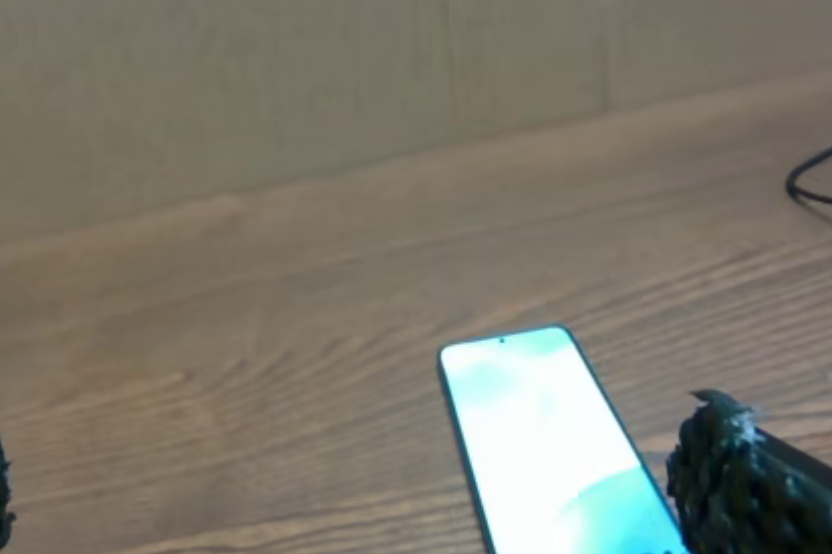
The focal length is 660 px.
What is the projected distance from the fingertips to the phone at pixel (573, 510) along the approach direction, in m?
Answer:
The forward offset of the phone at pixel (573, 510) from the gripper's fingertips along the gripper's pointing direction is 0.121 m.
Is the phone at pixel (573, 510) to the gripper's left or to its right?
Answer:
Relative to the gripper, the phone at pixel (573, 510) is on the right.
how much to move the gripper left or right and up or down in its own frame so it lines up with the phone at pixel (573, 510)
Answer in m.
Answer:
To center the phone at pixel (573, 510) on the tool axis, the gripper moves 0.107 m right and 0.160 m down.
